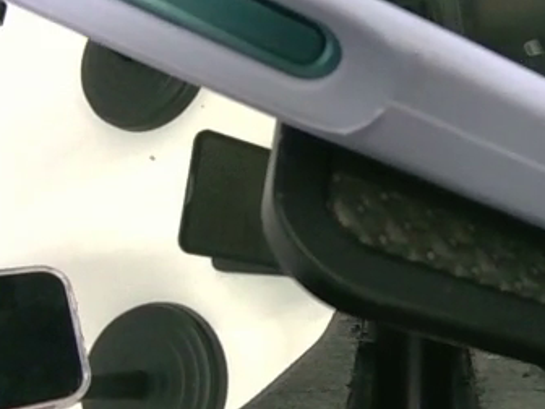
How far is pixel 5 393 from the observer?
0.354 metres

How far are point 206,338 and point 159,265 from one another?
0.072 meters

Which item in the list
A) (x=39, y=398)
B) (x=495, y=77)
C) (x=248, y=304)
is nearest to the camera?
(x=495, y=77)

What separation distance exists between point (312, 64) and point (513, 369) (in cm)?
5.9

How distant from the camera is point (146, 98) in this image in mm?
555

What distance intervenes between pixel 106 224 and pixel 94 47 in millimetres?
139

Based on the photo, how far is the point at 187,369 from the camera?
1.605 ft

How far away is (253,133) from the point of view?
0.516 metres

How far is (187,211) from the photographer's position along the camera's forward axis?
0.389m

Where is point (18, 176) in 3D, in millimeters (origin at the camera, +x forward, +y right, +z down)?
(627, -201, -23)

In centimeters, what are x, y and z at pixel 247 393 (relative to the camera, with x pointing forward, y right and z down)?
(47.8, -1.5, 12.5)

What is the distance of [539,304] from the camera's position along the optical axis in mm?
58

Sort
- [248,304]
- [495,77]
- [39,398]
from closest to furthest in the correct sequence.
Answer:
[495,77] < [39,398] < [248,304]

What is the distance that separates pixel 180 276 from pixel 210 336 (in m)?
0.053

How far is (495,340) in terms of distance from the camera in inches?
2.25

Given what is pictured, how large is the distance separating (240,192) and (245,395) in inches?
6.00

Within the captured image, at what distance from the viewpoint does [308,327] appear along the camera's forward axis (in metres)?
0.464

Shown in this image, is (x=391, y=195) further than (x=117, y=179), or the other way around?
(x=117, y=179)

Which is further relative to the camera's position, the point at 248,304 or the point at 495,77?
the point at 248,304

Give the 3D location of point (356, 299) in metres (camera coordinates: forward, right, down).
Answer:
(0.055, 0.007, 0.008)

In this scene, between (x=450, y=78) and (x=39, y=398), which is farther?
(x=39, y=398)

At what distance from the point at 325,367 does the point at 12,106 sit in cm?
60.3

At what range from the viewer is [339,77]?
51 mm
